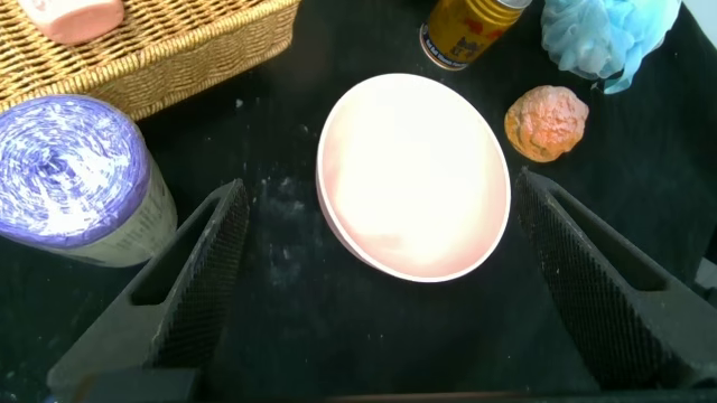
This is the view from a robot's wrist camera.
the pink bowl at column 415, row 174 distance to camera ... 31.1 cm
more distant: the spot at column 398, row 63 or the purple-capped canister at column 73, row 179 ... the spot at column 398, row 63
depth of the spot at column 193, row 59 ... 23.7 cm
